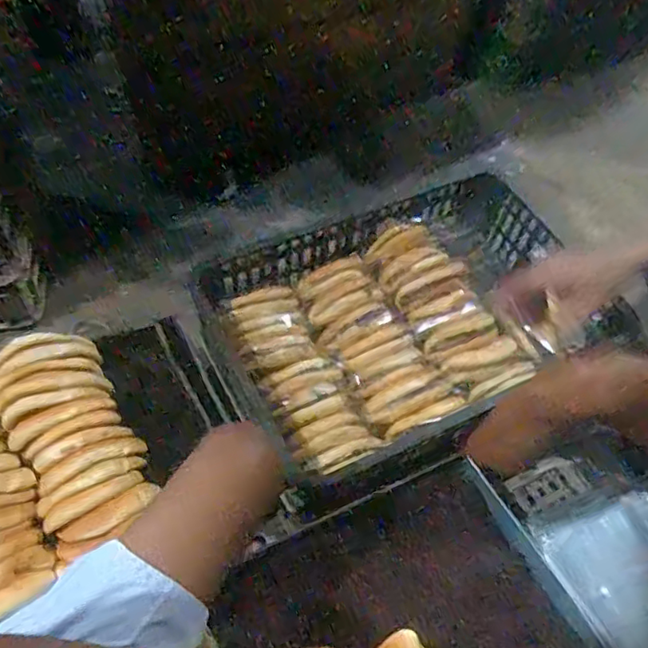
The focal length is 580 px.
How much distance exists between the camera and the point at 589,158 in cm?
172.2

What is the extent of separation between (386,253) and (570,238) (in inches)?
35.18

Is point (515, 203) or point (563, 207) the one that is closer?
point (515, 203)

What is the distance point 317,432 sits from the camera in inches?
33.90

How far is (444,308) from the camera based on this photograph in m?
1.04

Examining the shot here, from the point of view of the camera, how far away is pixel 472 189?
1142 mm

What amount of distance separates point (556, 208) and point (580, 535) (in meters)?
1.22

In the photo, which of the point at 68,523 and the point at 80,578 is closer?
the point at 80,578

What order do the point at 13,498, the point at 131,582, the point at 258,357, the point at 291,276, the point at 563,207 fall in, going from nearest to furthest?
the point at 131,582 → the point at 13,498 → the point at 258,357 → the point at 291,276 → the point at 563,207

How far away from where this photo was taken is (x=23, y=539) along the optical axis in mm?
738

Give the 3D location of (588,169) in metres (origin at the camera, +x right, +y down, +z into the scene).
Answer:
(0.734, -0.417, 1.733)

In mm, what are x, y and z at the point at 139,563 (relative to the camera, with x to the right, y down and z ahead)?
(-153, 197, 453)

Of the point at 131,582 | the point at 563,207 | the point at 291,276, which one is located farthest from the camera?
the point at 563,207

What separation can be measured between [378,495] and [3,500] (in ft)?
1.69

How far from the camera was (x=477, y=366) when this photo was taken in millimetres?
980

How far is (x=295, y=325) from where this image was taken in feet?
3.34

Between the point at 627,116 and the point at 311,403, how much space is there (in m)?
1.34

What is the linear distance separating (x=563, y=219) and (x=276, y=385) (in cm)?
118.5

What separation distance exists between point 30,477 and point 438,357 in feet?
2.18

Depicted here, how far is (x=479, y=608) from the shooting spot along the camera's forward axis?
66.9cm

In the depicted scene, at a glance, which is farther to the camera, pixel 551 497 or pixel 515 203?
pixel 515 203

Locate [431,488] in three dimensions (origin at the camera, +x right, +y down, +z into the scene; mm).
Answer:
(138, 213, 730)

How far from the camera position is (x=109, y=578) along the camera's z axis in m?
0.45
